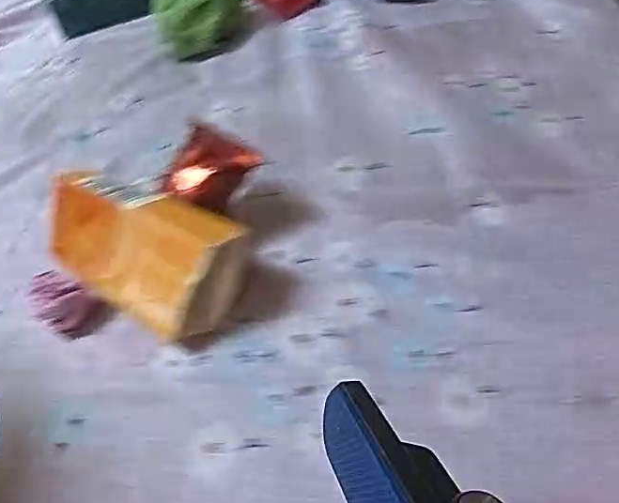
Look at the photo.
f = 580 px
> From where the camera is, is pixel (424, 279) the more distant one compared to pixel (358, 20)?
No.
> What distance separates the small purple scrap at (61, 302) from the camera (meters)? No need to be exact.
0.25 m.
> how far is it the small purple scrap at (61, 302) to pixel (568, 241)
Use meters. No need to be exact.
0.24 m.
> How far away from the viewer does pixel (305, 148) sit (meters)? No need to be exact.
0.33 m.
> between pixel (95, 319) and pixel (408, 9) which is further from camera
Pixel (408, 9).
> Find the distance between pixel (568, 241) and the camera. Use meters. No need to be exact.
0.25 m.
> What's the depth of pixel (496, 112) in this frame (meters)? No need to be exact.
0.32 m.
